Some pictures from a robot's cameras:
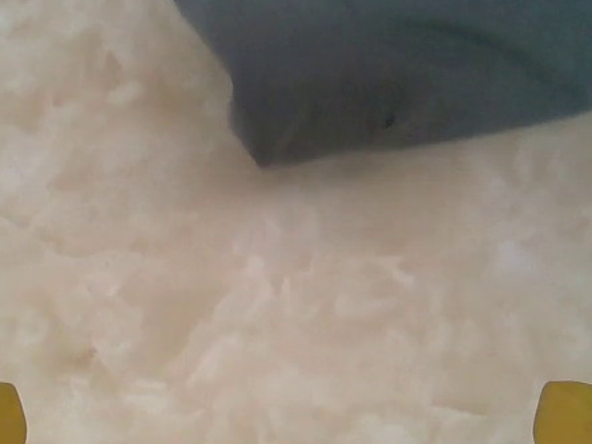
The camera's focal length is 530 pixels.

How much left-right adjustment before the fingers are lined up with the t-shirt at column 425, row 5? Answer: right by 60 mm
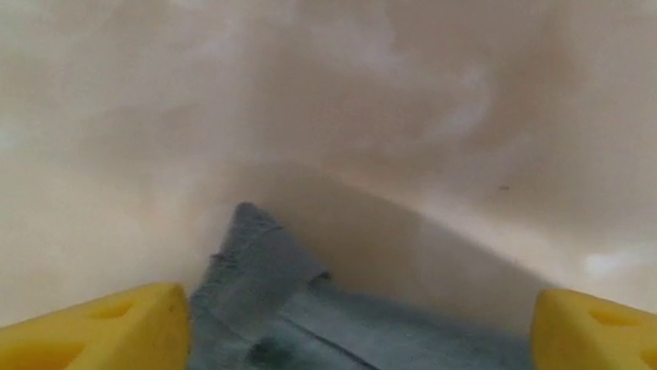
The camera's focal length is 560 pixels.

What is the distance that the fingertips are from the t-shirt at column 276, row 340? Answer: 32 mm
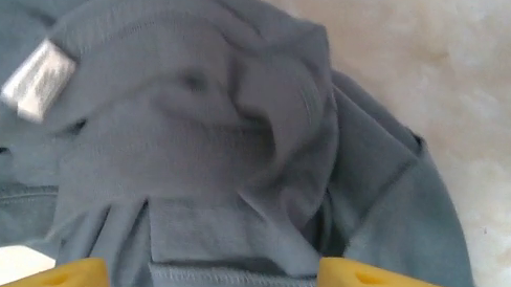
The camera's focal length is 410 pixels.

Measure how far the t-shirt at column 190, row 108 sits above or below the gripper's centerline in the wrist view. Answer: up by 8 mm
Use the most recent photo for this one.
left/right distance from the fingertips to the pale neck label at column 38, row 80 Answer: left by 67 mm
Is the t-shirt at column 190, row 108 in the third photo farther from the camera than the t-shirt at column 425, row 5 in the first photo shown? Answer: no
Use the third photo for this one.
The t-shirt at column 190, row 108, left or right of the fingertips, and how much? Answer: left by 8 mm
